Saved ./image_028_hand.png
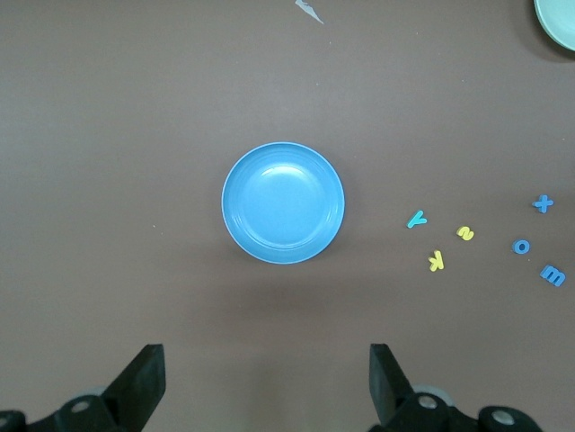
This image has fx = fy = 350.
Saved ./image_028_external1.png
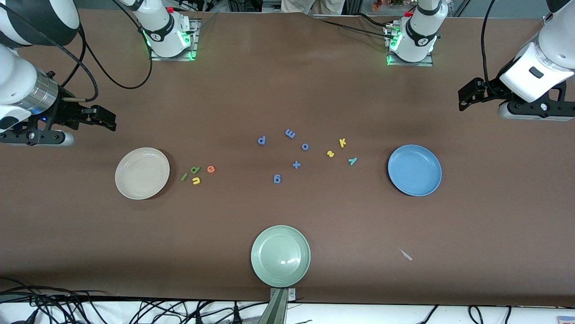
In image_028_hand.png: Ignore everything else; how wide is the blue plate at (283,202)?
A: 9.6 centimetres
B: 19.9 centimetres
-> B: 19.9 centimetres
